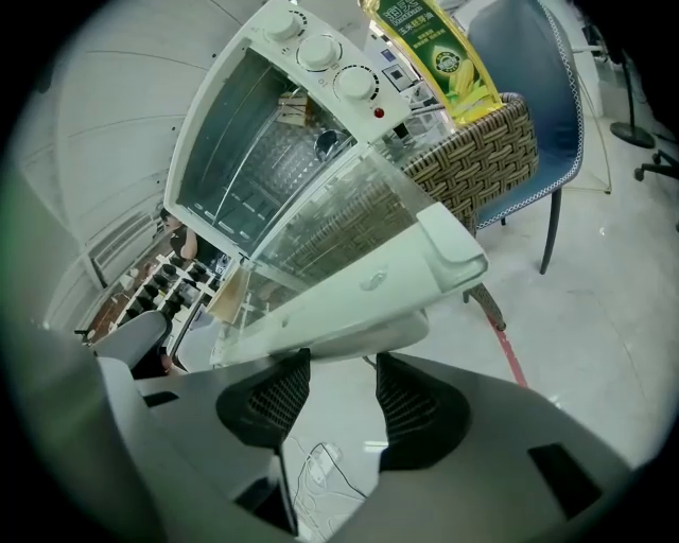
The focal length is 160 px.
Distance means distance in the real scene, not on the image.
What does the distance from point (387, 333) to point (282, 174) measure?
1.664 feet

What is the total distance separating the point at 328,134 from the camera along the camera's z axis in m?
0.226

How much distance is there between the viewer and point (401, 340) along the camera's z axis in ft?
0.260

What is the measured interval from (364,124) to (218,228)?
0.345 metres

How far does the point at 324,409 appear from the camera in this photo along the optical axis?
2.287ft

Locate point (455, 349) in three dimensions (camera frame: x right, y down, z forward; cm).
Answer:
(42.3, 29.3, 49.1)

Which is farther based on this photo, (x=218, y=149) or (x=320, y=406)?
(x=320, y=406)

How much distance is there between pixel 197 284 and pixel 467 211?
318.7cm

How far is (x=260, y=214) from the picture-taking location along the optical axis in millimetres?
413

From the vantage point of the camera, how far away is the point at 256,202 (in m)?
0.417

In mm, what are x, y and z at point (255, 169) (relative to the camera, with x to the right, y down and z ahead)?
(-265, -310, 400)

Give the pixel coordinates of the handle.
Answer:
(382, 335)

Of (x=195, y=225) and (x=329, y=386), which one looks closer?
(x=195, y=225)

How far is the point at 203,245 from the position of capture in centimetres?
136.1

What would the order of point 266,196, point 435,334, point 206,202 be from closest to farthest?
point 206,202 → point 266,196 → point 435,334

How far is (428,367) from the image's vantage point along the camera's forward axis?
6.5cm

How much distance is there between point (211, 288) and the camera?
2.276 m

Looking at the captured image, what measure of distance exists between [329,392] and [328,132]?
1059 millimetres
